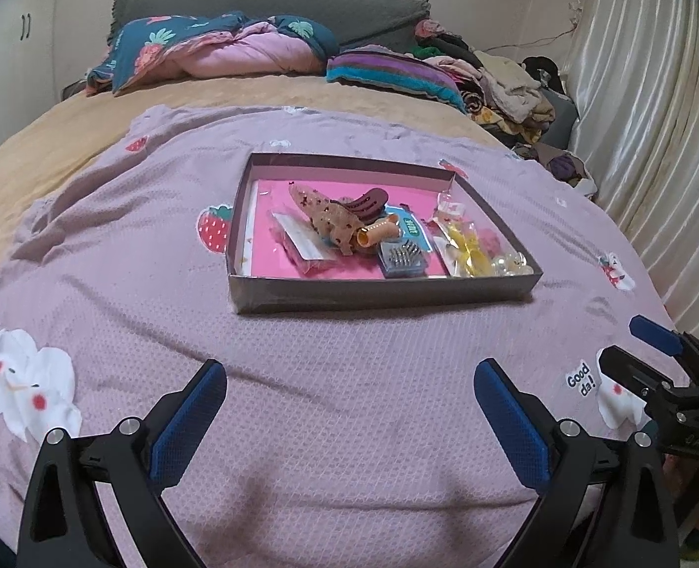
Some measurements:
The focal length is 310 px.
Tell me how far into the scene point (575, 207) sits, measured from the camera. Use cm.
The estimated depth of point (575, 207) from the camera is 55 centimetres.
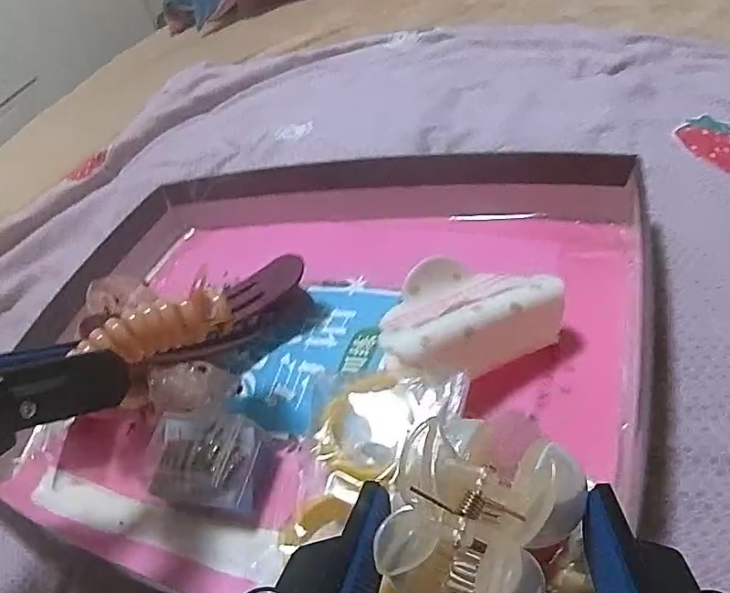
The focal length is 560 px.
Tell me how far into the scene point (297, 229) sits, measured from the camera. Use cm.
The estimated depth of point (297, 229) from the camera is 33 centimetres.
